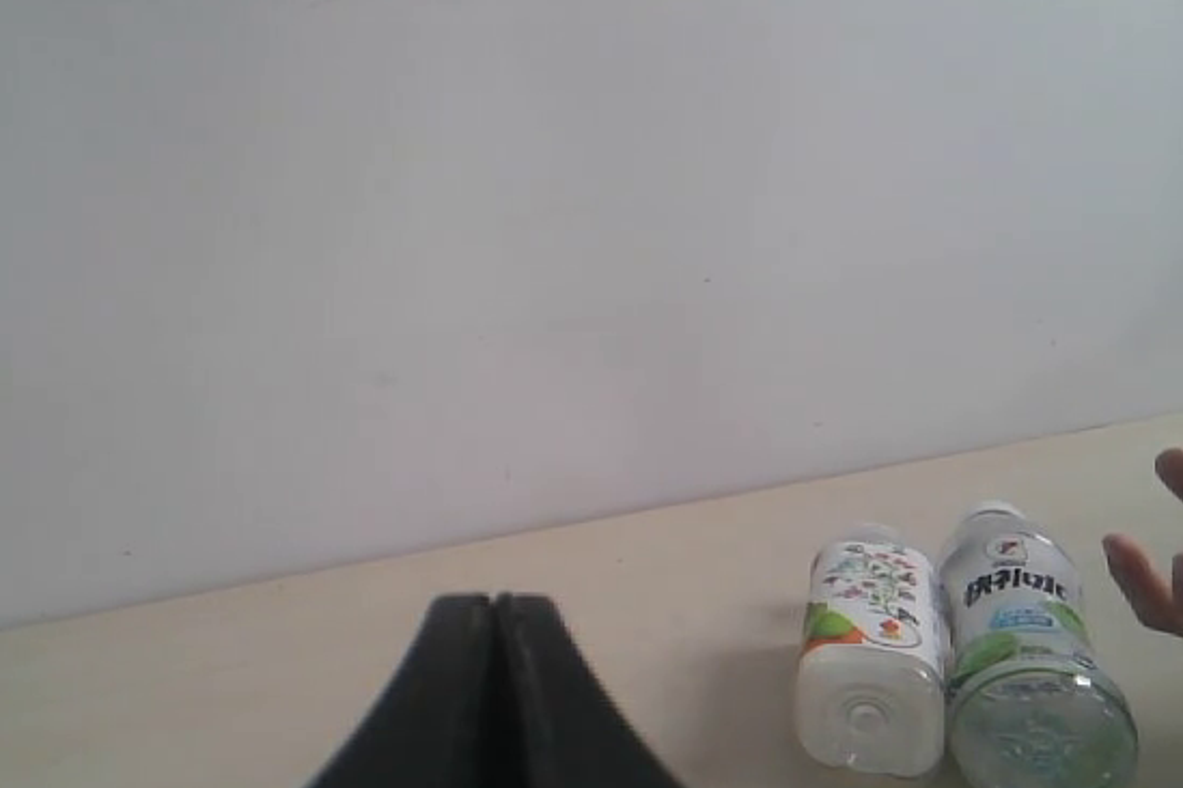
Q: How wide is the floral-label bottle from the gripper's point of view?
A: 63 millimetres
